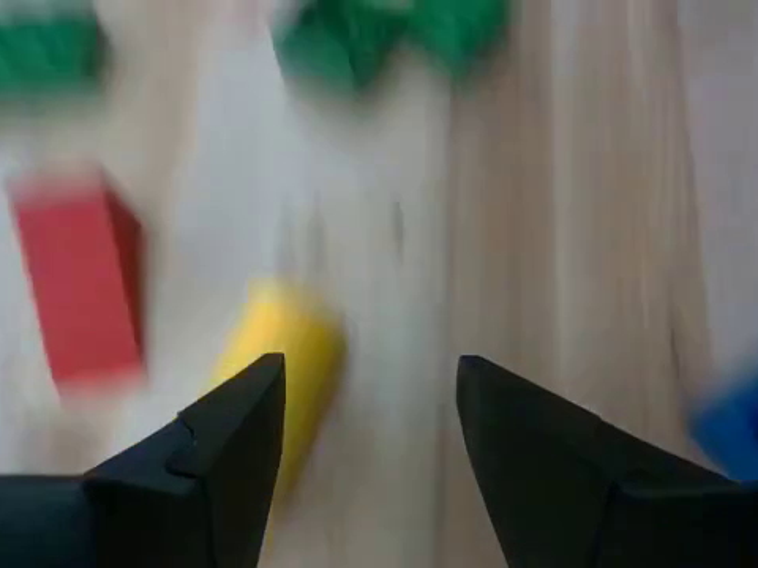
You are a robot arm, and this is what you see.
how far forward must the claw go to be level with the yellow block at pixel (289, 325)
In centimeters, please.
4.0

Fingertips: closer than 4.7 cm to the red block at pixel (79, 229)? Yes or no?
No.

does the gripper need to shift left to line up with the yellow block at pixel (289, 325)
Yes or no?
Yes.

